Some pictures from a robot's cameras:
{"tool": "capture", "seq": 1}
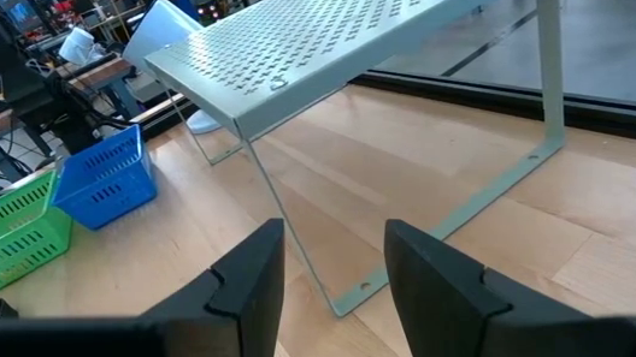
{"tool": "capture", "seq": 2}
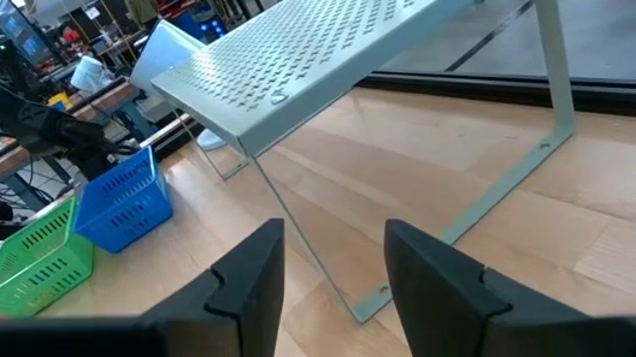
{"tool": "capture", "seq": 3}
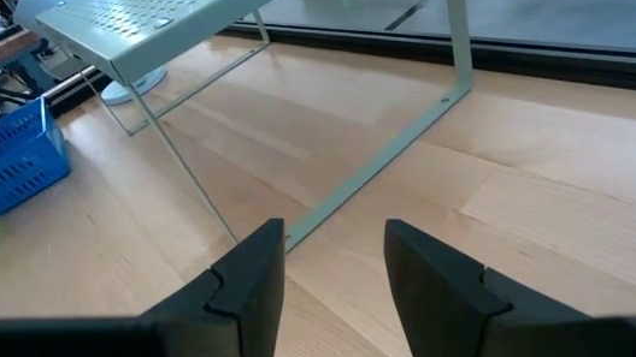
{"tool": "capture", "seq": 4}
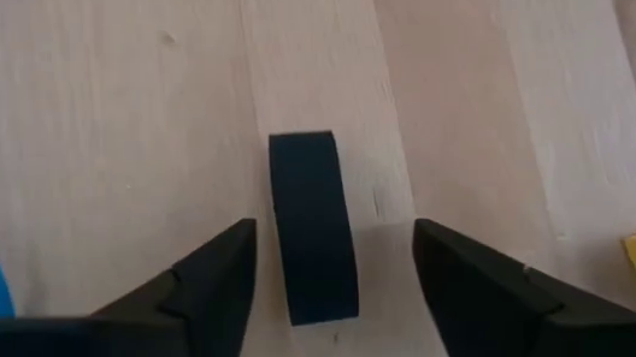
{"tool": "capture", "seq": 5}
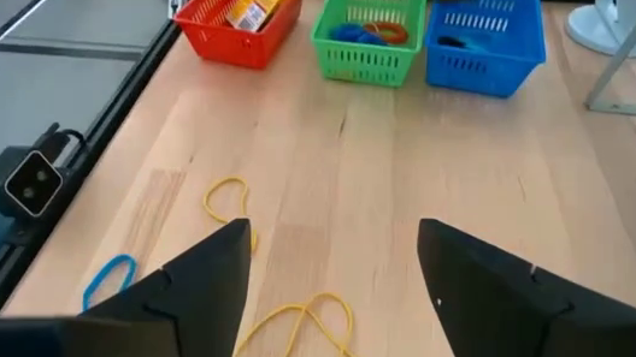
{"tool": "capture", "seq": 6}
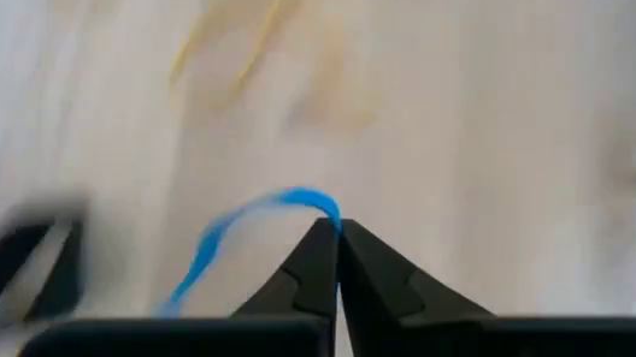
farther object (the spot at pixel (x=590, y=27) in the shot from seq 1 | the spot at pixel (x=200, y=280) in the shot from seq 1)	spot at pixel (x=590, y=27) in the shot from seq 1
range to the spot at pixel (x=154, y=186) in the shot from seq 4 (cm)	11.9
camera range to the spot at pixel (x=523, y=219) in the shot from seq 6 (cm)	21.7
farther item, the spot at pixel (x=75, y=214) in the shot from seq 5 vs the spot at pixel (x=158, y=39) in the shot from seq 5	spot at pixel (x=158, y=39) in the shot from seq 5
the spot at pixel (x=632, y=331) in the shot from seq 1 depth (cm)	3.7
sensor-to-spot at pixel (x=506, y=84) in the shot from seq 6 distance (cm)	22.5
